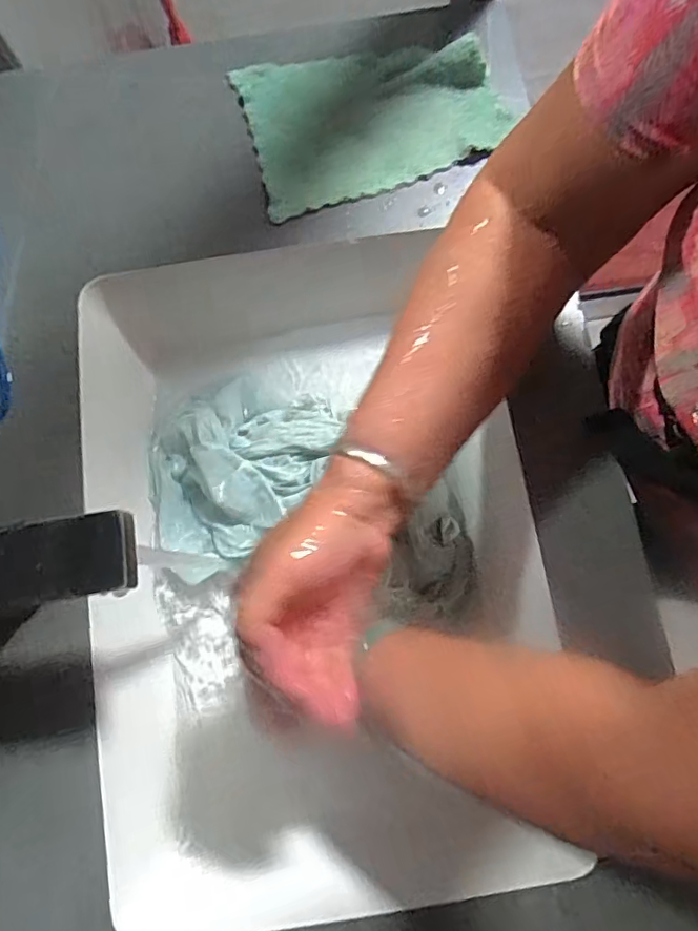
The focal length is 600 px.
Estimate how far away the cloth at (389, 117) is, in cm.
50.8
